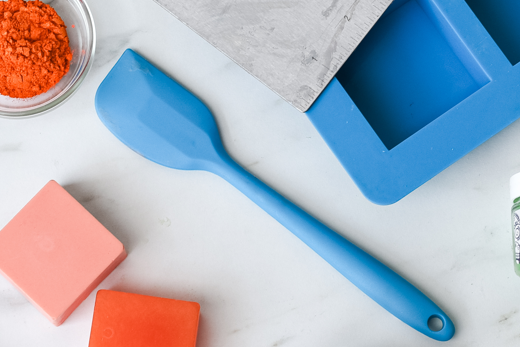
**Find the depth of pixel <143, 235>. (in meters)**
0.496

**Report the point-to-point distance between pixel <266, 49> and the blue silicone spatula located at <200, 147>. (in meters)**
0.057

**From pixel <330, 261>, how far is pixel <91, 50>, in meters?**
0.160

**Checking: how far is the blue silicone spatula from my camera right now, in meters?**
0.481

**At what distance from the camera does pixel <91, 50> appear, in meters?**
0.497

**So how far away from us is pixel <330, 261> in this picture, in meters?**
0.474

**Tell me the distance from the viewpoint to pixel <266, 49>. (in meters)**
0.467

